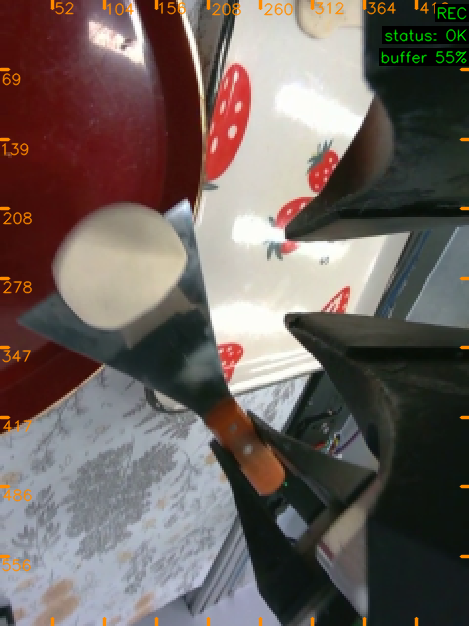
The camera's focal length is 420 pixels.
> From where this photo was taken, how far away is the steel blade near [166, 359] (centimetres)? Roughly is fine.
22 centimetres
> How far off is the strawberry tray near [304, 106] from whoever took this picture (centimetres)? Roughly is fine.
27 centimetres
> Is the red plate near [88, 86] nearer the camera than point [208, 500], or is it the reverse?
the red plate near [88, 86]
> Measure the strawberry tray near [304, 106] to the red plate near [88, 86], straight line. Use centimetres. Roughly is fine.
14 centimetres
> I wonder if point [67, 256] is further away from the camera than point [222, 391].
nope
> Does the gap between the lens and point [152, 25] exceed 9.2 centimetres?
yep
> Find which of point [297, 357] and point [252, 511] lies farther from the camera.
point [297, 357]
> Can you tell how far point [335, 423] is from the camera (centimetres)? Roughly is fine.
59 centimetres
